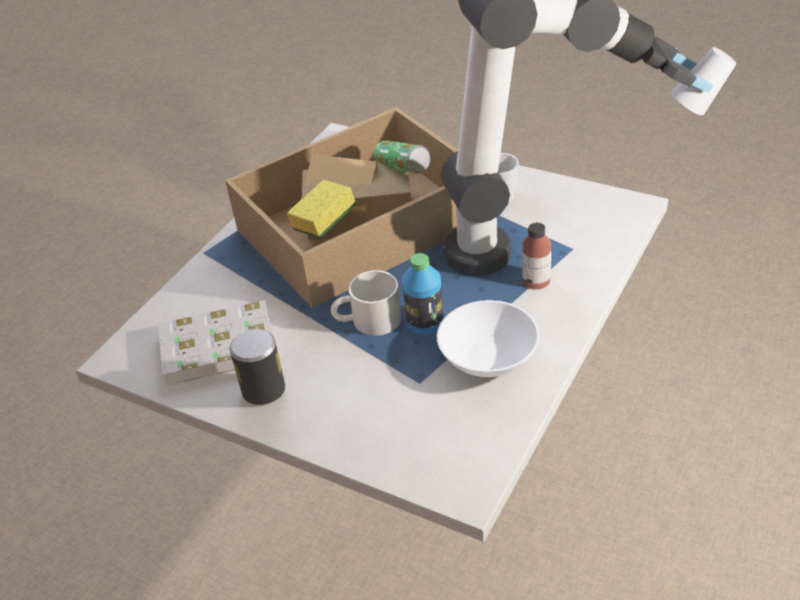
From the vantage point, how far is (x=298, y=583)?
2.407 metres

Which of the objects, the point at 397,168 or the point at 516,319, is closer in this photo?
the point at 516,319

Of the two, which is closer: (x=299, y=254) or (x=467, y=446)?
(x=467, y=446)

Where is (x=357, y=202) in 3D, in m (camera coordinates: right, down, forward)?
(-0.081, -0.185, 1.897)

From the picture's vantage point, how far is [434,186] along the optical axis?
204.8cm

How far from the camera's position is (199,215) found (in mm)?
3567

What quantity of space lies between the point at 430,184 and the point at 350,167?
7.79 inches

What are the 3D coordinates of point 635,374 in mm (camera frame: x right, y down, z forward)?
(666, 211, 2821)

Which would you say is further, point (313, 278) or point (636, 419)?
point (636, 419)

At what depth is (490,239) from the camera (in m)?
1.814

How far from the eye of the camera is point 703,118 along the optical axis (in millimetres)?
3760

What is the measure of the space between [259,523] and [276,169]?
1019mm

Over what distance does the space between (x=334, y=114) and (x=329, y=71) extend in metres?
0.356

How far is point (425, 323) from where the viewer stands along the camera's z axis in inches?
67.39

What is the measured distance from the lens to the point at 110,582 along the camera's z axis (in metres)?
2.454

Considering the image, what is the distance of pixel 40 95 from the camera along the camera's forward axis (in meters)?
4.326

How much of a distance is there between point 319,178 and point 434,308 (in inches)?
16.06
